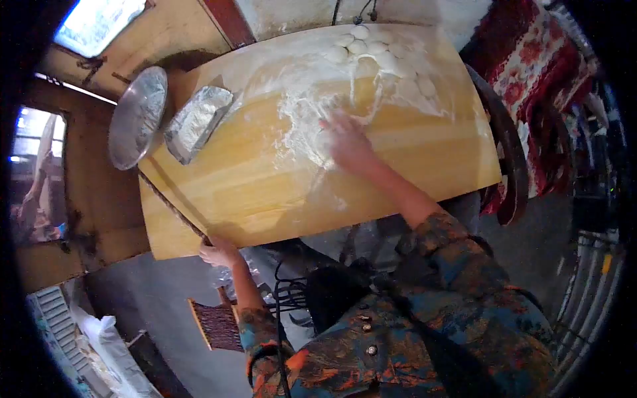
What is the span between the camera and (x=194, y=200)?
19.35 inches

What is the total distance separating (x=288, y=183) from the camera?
0.480 meters

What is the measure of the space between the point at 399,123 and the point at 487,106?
373 millimetres

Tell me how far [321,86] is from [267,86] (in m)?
0.142

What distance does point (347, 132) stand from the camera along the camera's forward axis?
424mm

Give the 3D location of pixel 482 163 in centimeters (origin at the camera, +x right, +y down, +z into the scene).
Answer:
(48.7, -10.7, 46.7)

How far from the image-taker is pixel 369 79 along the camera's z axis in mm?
473

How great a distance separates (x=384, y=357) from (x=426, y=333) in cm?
5.5

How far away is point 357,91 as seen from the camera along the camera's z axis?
474 mm

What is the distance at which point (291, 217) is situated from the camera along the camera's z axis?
0.471 m

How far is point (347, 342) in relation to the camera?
21.3cm

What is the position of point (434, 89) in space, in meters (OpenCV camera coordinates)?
(0.332, -0.320, 0.467)

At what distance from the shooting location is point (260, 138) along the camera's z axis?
478mm

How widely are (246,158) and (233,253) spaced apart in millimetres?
235

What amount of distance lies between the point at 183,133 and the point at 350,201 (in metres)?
0.491

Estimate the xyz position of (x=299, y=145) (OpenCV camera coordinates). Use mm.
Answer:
(-51, -127, 480)

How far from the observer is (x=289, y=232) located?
47.2 cm
